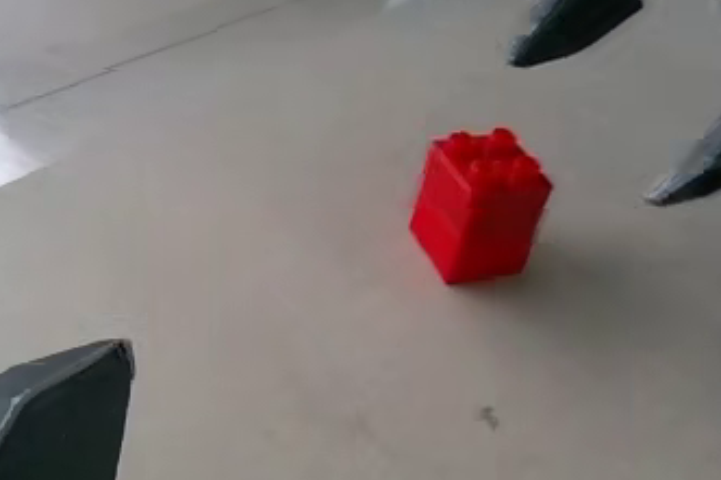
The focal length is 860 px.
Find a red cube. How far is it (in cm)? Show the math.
Position in the image: (485, 207)
Edges: (459, 282), (500, 129)
Size in the image = sqrt((500 - 459)^2 + (282 - 129)^2) = 158 px
Actual size ≈ 5.0 cm
Distance = focal length * actual size / size in the image = 860 * 5.0 / 158 = 27.2 cm
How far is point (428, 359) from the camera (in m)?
0.252
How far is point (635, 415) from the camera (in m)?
0.245
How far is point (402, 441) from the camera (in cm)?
22.7
